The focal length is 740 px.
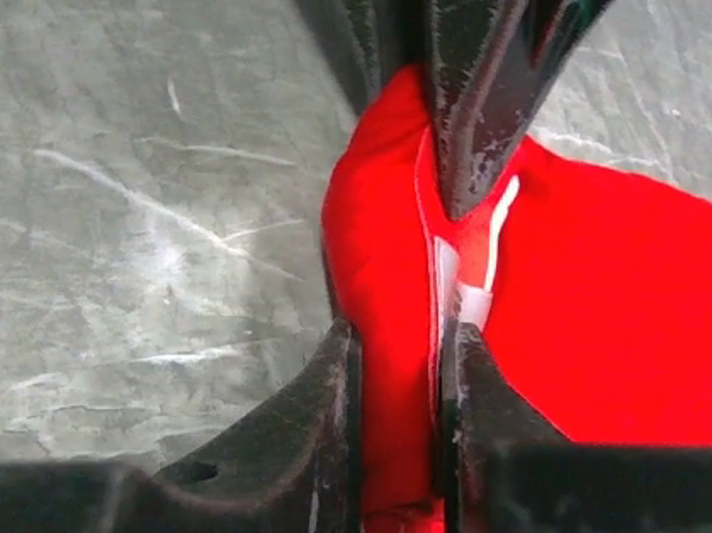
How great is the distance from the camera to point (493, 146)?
0.150 meters

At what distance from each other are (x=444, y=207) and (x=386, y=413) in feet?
0.151

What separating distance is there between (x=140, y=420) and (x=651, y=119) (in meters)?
0.166

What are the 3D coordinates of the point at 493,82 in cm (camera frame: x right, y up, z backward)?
(2.5, 3.4, -13.2)

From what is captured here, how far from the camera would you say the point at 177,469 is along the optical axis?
8.1 centimetres

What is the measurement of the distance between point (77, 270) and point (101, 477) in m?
0.113

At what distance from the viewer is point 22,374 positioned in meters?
0.136

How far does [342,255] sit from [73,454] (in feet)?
0.194

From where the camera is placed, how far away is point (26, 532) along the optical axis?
0.034 metres

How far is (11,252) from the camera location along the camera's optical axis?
0.454ft

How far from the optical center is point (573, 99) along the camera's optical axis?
20.2 cm

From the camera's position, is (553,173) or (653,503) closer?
(653,503)

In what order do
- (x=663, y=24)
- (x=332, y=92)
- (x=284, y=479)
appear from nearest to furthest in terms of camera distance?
(x=284, y=479) → (x=332, y=92) → (x=663, y=24)

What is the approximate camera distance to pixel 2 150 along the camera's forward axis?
0.461ft

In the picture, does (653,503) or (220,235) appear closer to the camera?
(653,503)

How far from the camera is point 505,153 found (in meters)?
0.156

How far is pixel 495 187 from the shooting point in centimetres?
16.5

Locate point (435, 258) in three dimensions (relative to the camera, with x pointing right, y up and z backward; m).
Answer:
(0.016, 0.002, -0.142)

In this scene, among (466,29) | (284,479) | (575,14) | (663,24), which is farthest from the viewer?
(663,24)

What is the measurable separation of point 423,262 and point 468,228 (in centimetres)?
2.4

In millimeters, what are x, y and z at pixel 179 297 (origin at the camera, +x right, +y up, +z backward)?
(-34, -6, -149)

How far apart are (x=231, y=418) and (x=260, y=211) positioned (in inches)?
1.68

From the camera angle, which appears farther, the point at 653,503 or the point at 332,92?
the point at 332,92
